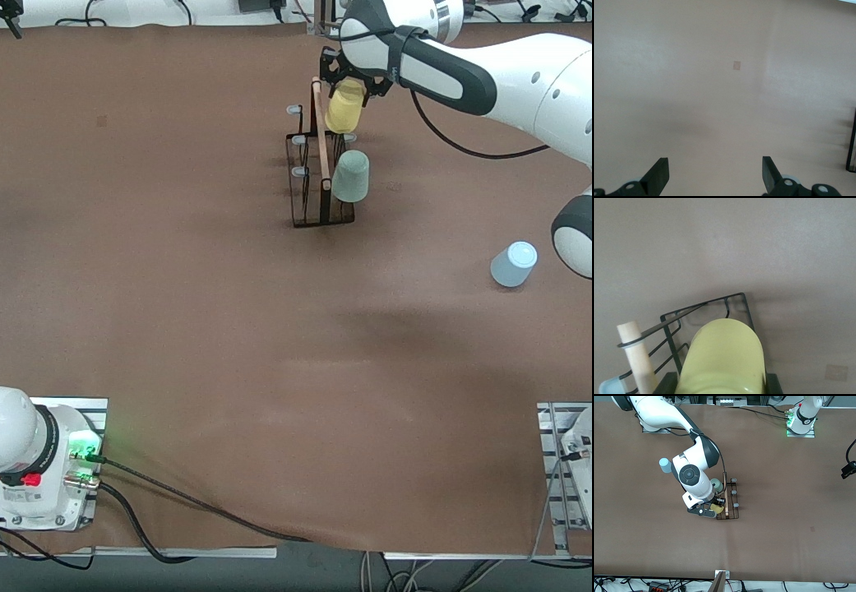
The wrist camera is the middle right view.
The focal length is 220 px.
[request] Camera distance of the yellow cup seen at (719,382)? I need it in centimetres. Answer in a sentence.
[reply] The estimated depth of the yellow cup seen at (719,382) from the camera is 12.5 centimetres.
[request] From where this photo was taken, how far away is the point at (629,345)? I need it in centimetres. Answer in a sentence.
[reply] From where the picture was taken, the point at (629,345) is about 16.0 centimetres away.
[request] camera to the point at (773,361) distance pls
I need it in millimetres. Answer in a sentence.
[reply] The camera is separated from the point at (773,361) by 321 millimetres.
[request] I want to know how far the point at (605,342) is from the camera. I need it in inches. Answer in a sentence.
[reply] Measured from the camera, the point at (605,342) is 14.7 inches away.
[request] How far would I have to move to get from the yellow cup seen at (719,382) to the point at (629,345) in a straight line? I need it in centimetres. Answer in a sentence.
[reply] The distance separating the yellow cup seen at (719,382) and the point at (629,345) is roughly 7.5 centimetres.
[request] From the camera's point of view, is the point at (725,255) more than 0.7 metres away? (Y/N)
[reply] N
